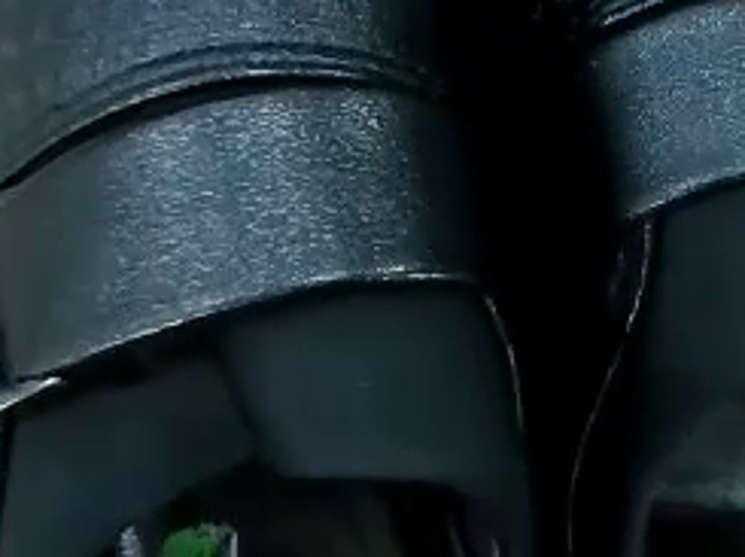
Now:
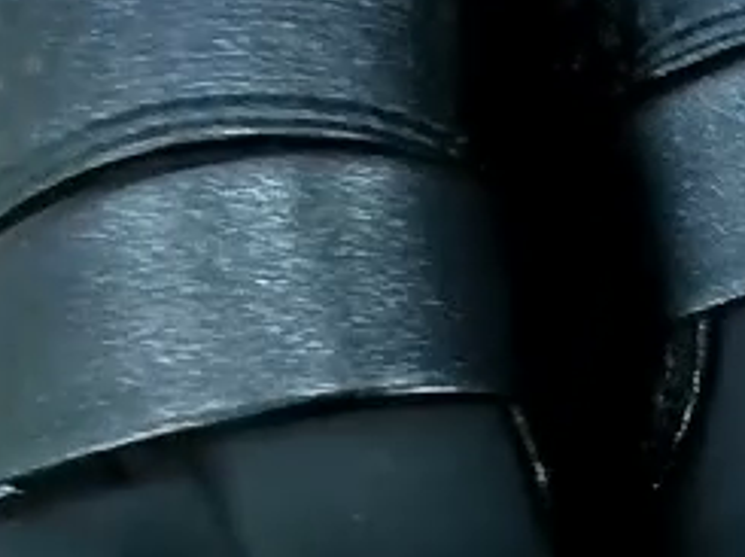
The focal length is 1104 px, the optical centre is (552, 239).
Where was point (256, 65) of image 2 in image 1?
[275, 18]
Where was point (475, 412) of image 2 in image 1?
[458, 296]
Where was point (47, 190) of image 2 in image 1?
[91, 124]
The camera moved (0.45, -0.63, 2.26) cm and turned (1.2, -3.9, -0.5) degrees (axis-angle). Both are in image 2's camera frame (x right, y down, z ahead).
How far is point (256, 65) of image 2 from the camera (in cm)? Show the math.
Match in image 1: (275, 18)
Lens distortion: too large to triangulate
Depth ≈ 9.7 cm
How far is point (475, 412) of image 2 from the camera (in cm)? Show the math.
Match in image 1: (458, 296)
Lens distortion: small
Without the rotation = (458, 296) rotated by (-1.2, 3.9, 0.5) degrees = (533, 318)
Shift in y = 318 − 412 = -94 px
Pixels from centre = 318 − 239 = 79 px
Depth = (focal length × move down − pixels from centre × move ahead) ÷ shift = (1104 × (-0.63) − 79 × 2.26) ÷ (-94) = (-695.52 − 178.54) ÷ (-94) = -874.06 ÷ (-94) = 9.3 cm
